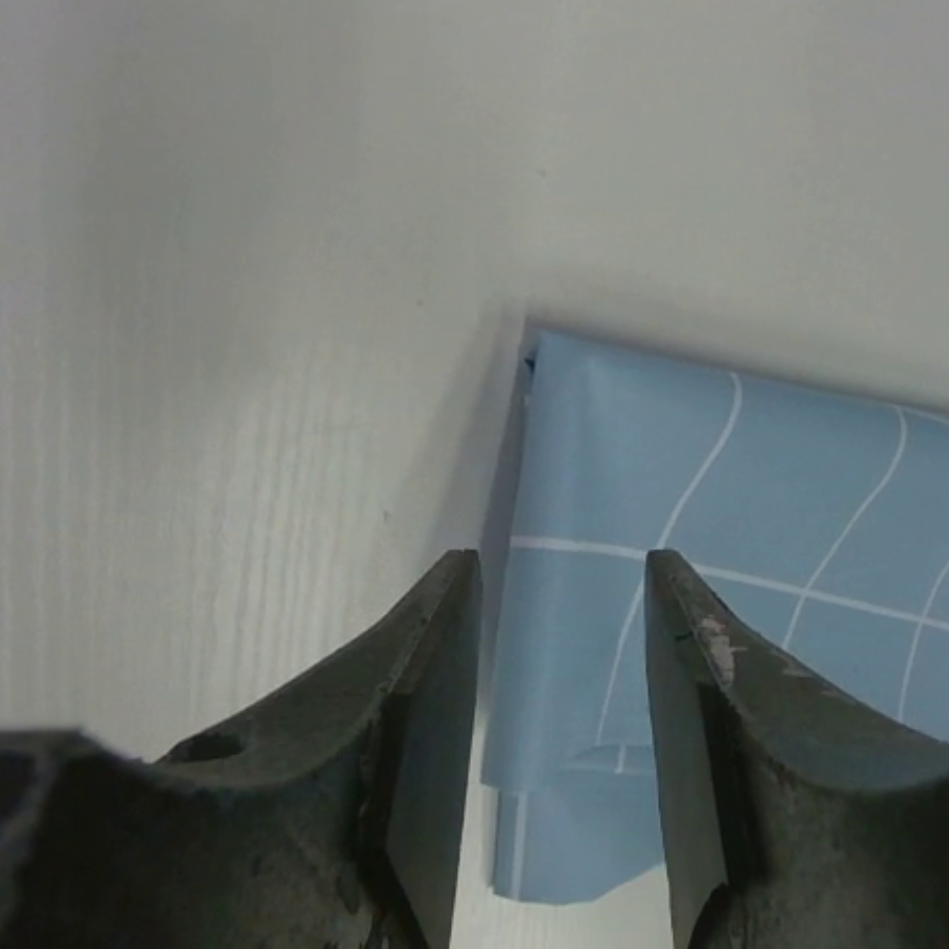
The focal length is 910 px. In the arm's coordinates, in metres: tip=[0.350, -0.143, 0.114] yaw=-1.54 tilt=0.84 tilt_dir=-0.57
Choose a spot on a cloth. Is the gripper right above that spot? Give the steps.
Cloth: pixel (868, 519)
Going straight down, the gripper lands at: (352, 452)
Error right in the picture: about 0.197 m
Error up in the picture: about -0.050 m
Picture right, in the arm's axes = (cos(yaw), sin(yaw)) = (cos(-1.54), sin(-1.54)) = (0.031, -1.000)
Picture up, in the arm's axes = (-sin(yaw), cos(yaw)) = (1.000, 0.031)
Move = error right * picture right + error up * picture up = 0.197 * (0.031, -1.000) + (-0.050) * (1.000, 0.031) = (-0.044, -0.199) m
Goal = tip + move = (0.350, -0.143) + (-0.044, -0.199) = (0.306, -0.342) m
Length of the move = sqrt((-0.044)^2 + (-0.199)^2) = 0.204 m
Lined up (within 0.02 m)? 0.204 >= 0.02, so no
